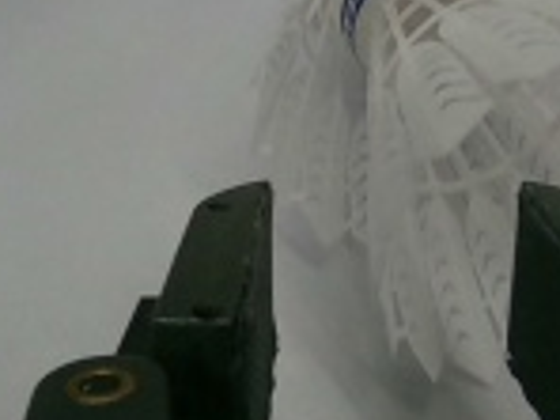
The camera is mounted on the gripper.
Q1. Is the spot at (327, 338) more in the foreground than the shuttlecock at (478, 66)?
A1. No

